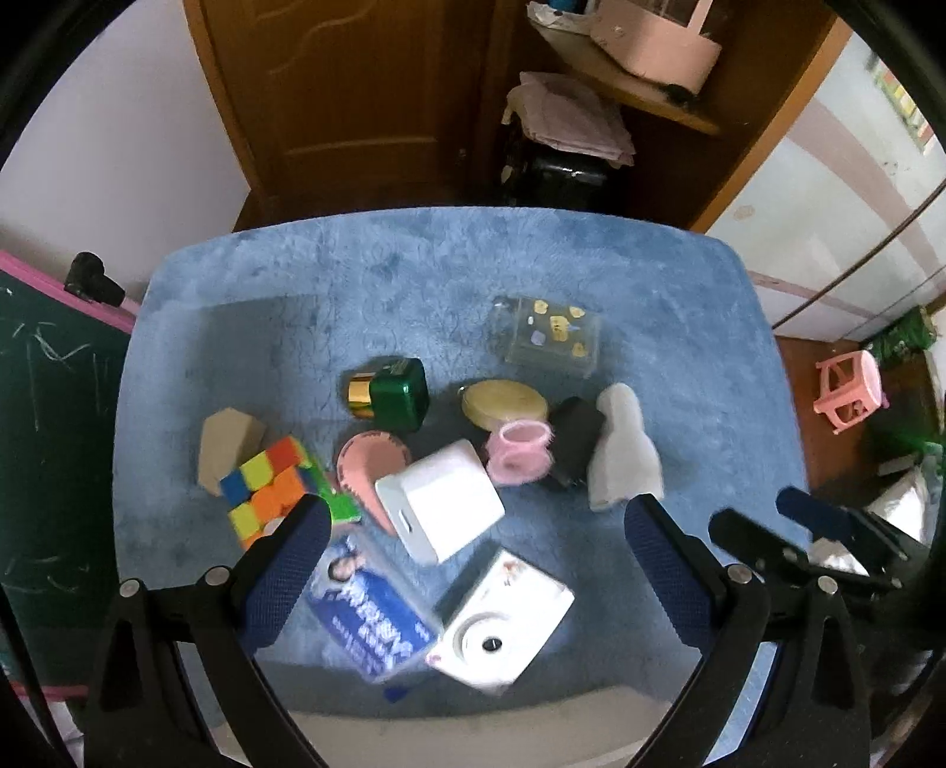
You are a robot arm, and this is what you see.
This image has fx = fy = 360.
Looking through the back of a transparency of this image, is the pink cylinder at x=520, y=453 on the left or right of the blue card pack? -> Left.
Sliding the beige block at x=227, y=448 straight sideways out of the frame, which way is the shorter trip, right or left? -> Left.
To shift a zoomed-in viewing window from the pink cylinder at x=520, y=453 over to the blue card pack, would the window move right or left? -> Left.
